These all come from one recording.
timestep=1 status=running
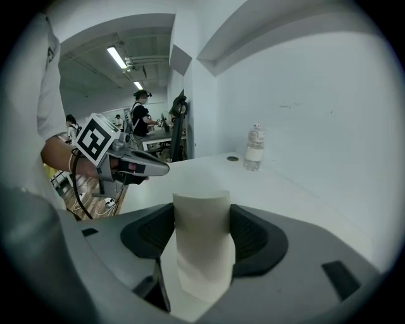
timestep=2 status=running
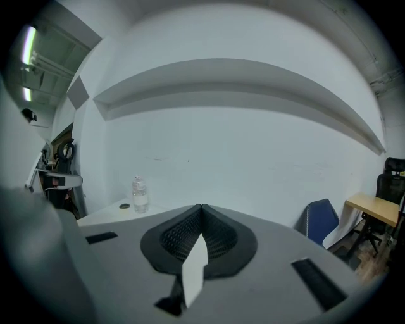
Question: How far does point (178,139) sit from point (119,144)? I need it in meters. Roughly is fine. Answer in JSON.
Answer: {"answer_m": 0.42}

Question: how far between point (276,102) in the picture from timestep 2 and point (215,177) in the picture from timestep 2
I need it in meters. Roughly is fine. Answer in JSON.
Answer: {"answer_m": 0.47}

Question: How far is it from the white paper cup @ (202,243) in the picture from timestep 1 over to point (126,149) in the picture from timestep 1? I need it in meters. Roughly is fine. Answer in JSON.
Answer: {"answer_m": 0.20}

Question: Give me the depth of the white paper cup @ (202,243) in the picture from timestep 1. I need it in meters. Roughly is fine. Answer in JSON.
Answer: {"answer_m": 0.07}

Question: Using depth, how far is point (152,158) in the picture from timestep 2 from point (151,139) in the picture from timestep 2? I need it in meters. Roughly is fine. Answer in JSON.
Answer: {"answer_m": 0.10}

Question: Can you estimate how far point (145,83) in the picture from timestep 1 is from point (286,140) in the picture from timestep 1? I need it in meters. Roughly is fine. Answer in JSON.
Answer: {"answer_m": 6.00}

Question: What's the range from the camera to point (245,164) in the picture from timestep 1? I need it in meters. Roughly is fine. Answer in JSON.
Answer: {"answer_m": 0.41}

